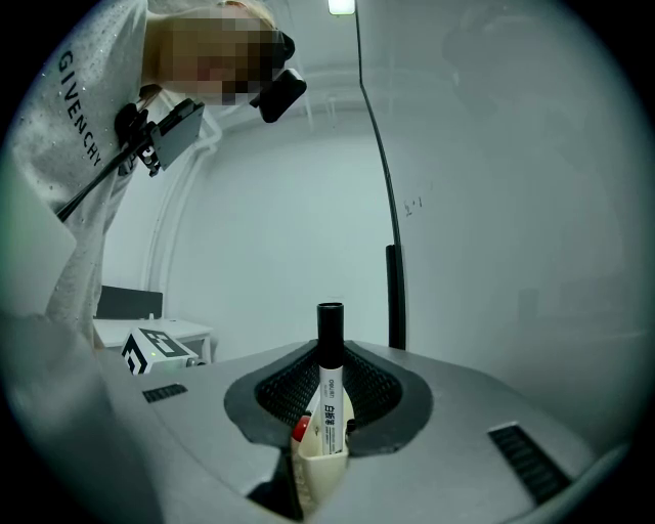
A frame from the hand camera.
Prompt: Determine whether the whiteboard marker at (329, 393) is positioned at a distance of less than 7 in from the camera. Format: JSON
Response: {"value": true}

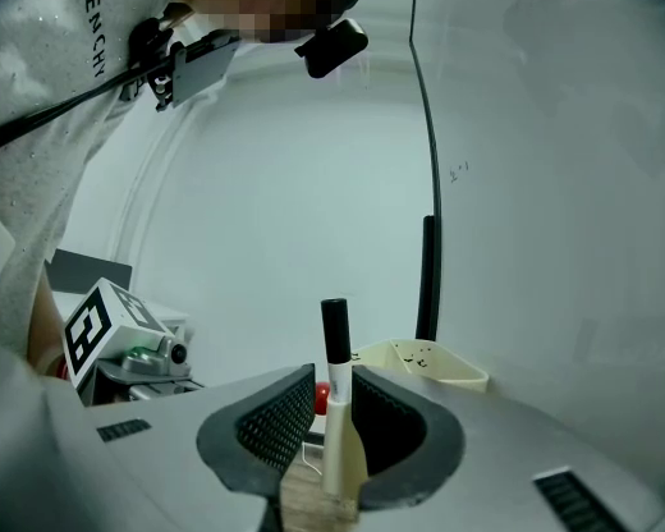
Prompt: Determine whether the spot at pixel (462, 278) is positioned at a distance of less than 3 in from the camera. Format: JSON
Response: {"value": false}

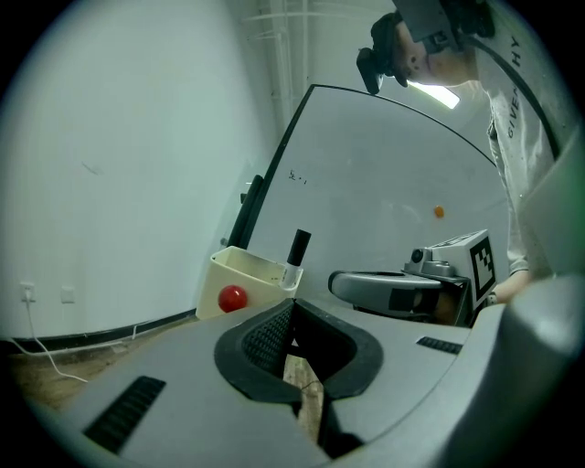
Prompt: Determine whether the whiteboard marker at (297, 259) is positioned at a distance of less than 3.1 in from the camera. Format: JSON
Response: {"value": false}

